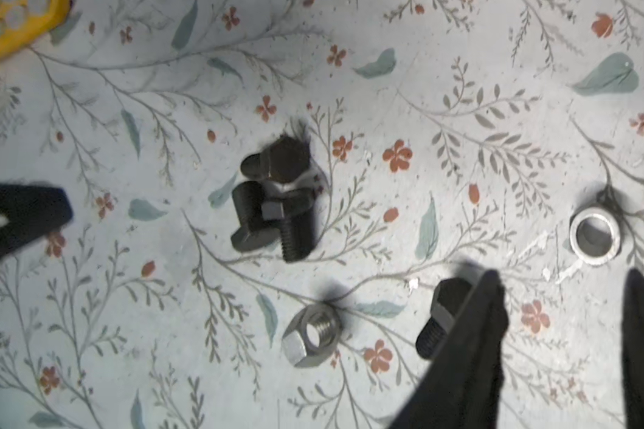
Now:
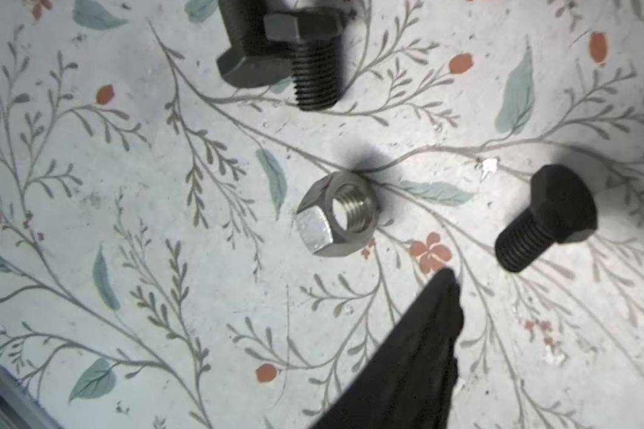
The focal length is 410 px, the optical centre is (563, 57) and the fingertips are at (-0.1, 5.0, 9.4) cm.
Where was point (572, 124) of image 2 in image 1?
[463, 247]
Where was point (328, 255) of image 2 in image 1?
[305, 366]
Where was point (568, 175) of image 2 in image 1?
[464, 283]
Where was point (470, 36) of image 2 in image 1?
[395, 196]
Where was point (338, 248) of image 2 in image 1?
[311, 360]
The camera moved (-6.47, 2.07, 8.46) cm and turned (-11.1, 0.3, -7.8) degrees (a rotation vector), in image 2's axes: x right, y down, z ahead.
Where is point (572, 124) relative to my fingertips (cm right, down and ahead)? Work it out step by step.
In image 1: (463, 247)
Lens distortion: small
Without the rotation = (463, 247) rotated by (11.1, -0.3, 7.8) degrees = (449, 144)
Shift in x = 449 - 572 = -123 px
Pixels from centre = 449 - 563 = -114 px
Depth = (focal length * move right - pixels from centre * move ahead) / shift = (410 * (-6.47) - (-114) * 8.46) / (-123) = (-2652.7 - (-964.44)) / (-123) = -1688.26 / (-123) = 13.7 cm
Right of the camera = (x - centre x) * depth / focal length = (572 - 563) * 13.7 / 410 = 0.3 cm
Down from the camera = (y - centre y) * depth / focal length = (124 - 57) * 13.7 / 410 = 2.2 cm
From the fingertips = (right, down, depth) - fingertips = (0.3, 2.2, 13.7) - (-0.1, 5.0, 9.4) = (0.4, -2.8, 4.3) cm
Would the fingertips close on that exact spot? no
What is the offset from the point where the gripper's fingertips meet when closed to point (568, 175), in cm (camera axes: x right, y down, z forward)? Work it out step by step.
In image 1: (464, 283)
Lens distortion: small
Without the rotation = (464, 283) rotated by (11.1, -0.3, 7.8) degrees = (447, 175)
Shift in x = 447 - 568 = -121 px
Pixels from centre = 447 - 563 = -116 px
Depth = (focal length * move right - pixels from centre * move ahead) / shift = (410 * (-6.47) - (-116) * 8.46) / (-121) = (-2652.7 - (-981.36)) / (-121) = -1671.34 / (-121) = 13.8 cm
Right of the camera ~ 0.2 cm
Down from the camera ~ 3.7 cm
From the fingertips = (right, down, depth) - fingertips = (0.2, 3.7, 13.8) - (-0.1, 5.0, 9.4) = (0.3, -1.3, 4.4) cm
Would the fingertips close on that exact spot? no
